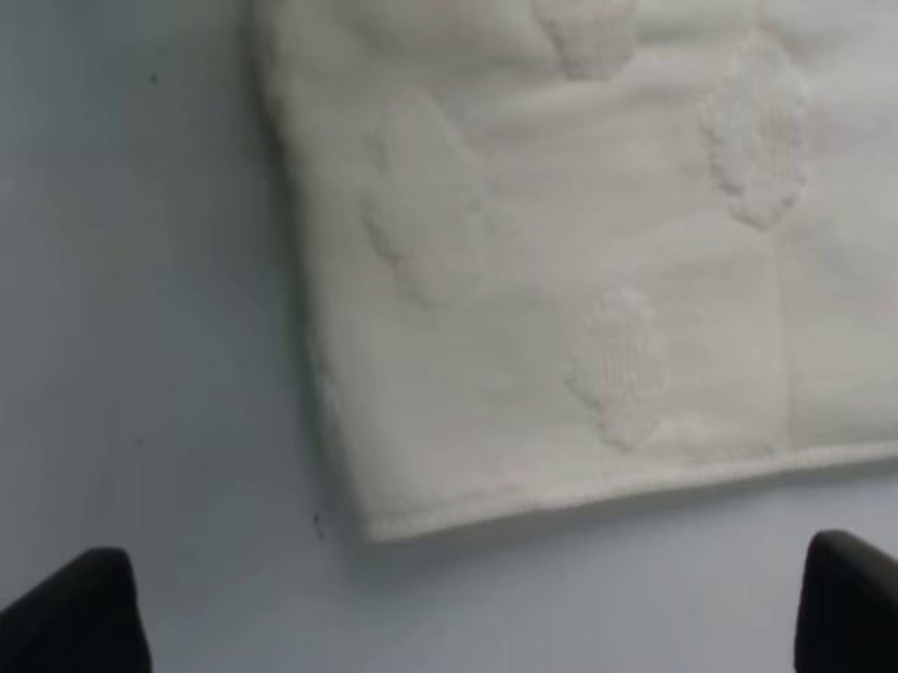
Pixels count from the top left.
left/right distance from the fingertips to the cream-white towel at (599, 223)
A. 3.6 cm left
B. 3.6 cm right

B

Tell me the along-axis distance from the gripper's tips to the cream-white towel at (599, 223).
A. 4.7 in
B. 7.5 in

A

